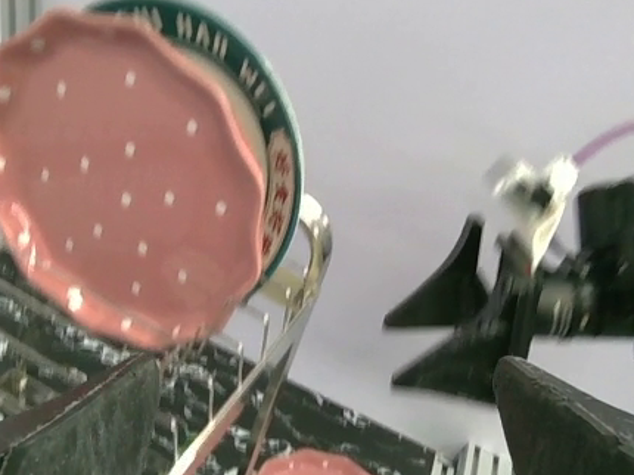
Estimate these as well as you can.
Query: To keep the pink dotted plate located at (121, 173) in the shot while discarding one half, left or right, which half goes?
Result: right
Query: Should a centred tool travel towards or away from the right side of the frame to grab the pink dotted plate located at (121, 173)?
Result: away from
